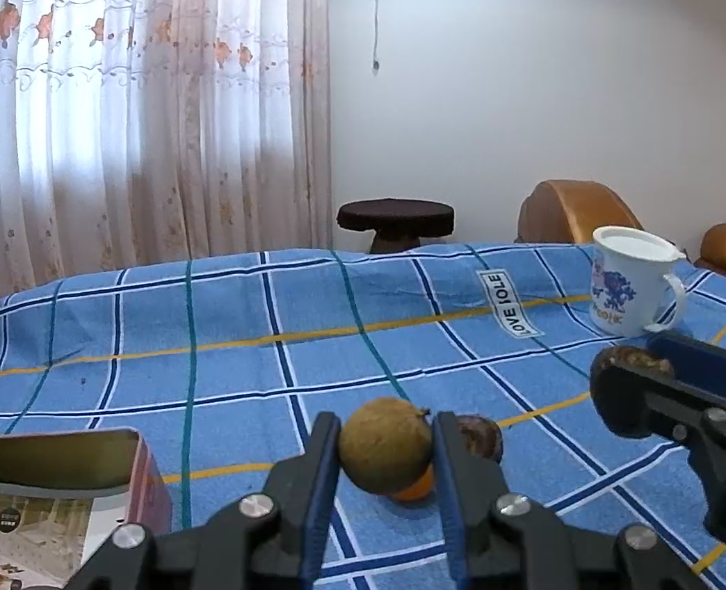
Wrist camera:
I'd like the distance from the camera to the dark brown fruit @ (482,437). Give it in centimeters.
21.6
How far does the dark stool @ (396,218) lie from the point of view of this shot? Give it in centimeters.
204.6
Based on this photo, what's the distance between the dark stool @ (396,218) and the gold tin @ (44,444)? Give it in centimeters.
195.0
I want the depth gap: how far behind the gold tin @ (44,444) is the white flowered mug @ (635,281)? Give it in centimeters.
17.5
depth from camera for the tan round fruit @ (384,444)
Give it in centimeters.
10.4
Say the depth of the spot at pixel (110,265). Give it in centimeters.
113.6
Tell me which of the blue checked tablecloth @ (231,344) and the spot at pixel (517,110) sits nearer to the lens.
blue checked tablecloth @ (231,344)
